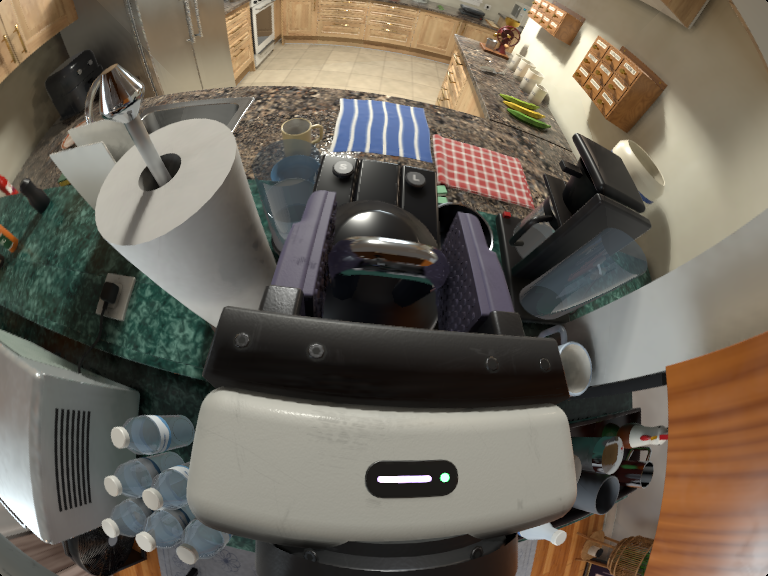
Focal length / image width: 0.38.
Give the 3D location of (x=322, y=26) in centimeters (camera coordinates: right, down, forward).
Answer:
(-75.1, -319.5, 244.3)

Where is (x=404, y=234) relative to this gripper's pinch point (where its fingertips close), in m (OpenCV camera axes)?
(0.011, -0.011, 0.059)

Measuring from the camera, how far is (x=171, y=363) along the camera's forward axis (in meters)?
0.363

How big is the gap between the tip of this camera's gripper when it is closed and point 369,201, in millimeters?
98

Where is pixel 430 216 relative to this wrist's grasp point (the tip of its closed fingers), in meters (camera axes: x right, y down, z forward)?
(0.038, -0.039, 0.119)

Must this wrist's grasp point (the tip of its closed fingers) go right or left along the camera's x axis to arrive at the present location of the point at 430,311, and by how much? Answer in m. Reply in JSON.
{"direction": "right", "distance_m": 0.027}

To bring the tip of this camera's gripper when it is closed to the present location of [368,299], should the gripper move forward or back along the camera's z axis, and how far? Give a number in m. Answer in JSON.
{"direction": "forward", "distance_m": 0.038}

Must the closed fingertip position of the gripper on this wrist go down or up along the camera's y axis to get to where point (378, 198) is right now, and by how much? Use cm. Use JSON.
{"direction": "up", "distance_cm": 5.4}

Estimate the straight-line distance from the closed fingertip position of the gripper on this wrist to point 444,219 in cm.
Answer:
27.5

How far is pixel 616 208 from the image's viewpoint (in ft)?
0.933

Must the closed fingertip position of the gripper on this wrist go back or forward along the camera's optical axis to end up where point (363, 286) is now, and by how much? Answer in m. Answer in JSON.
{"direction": "forward", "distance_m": 0.039}

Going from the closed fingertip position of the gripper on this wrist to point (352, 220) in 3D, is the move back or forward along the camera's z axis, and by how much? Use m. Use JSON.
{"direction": "forward", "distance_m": 0.058}

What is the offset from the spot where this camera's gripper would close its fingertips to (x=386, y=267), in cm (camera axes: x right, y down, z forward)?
(-0.2, 1.8, -2.8)

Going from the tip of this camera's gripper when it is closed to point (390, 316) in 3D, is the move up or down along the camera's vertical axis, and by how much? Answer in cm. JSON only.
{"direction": "down", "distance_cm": 4.2}

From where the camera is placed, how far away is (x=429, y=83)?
8.577 ft

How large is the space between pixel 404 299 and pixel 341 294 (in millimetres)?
33

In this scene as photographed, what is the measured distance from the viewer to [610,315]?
34.6cm

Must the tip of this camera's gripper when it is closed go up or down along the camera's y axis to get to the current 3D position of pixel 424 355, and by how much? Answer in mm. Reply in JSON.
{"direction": "down", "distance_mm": 41}

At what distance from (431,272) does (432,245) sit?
10.6 centimetres

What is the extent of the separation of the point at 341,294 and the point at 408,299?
3.5 cm
